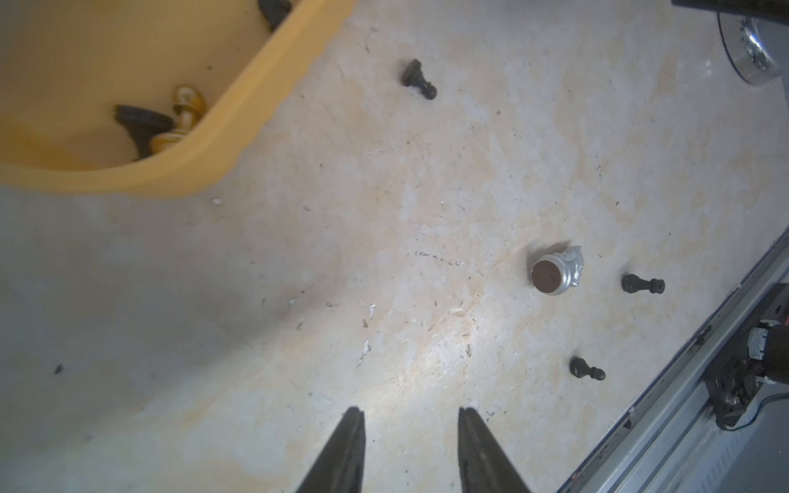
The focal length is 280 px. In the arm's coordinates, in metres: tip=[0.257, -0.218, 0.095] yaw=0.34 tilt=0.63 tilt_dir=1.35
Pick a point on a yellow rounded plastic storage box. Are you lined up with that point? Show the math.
Yellow rounded plastic storage box: pixel (88, 55)
Where the gripper would land if lowered vertically: (354, 349)
Gap right in the picture ≈ -0.126 m
Gap up in the picture ≈ 0.140 m
Picture right, in the arm's axes = (cos(yaw), sin(yaw)) = (cos(0.34), sin(0.34)) = (0.943, 0.333)
Picture up, in the arm's axes = (-sin(yaw), cos(yaw)) = (-0.333, 0.943)
Move = gap right × picture right + gap up × picture up = -0.126 × (0.943, 0.333) + 0.140 × (-0.333, 0.943) = (-0.165, 0.090) m
Goal = tip + move = (0.257, -0.218) + (-0.165, 0.090) = (0.092, -0.128) m
Distance to move = √((-0.165)² + 0.090²) = 0.188 m
Lined up (within 0.02 m)? 0.188 ≥ 0.02, so no
